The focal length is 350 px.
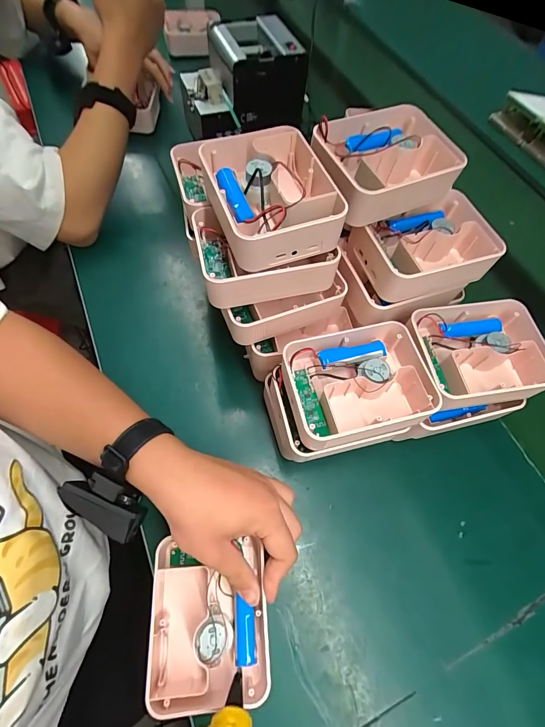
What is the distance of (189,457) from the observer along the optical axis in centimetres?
30.9

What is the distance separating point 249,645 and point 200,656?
42mm

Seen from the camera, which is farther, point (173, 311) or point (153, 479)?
point (173, 311)

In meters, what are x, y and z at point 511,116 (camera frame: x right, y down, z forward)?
(0.511, -0.529, 0.749)

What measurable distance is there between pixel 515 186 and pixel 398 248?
1.705 feet

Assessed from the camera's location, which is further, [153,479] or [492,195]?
[492,195]

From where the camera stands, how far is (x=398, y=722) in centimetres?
31.0

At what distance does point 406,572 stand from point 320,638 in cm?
10.7

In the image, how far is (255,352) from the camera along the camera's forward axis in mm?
370

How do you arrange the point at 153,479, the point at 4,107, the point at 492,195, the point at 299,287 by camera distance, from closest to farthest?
the point at 153,479
the point at 299,287
the point at 4,107
the point at 492,195

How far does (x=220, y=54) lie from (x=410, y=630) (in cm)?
82.8

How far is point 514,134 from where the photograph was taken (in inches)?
28.47

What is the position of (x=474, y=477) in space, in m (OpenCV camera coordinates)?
(0.236, 0.133, 0.410)

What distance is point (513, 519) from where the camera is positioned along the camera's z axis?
0.388 metres

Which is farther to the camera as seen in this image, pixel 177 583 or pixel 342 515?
pixel 342 515

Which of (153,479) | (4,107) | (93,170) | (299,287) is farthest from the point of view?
(93,170)

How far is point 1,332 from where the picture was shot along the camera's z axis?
33.9 centimetres

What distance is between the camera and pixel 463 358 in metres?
0.354

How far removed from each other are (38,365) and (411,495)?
1.352 ft

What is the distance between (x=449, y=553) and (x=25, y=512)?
16.50 inches

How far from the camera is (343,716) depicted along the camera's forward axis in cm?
30.9

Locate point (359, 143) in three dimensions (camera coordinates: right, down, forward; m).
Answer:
(0.084, -0.211, 0.335)

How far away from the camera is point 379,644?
1.088ft
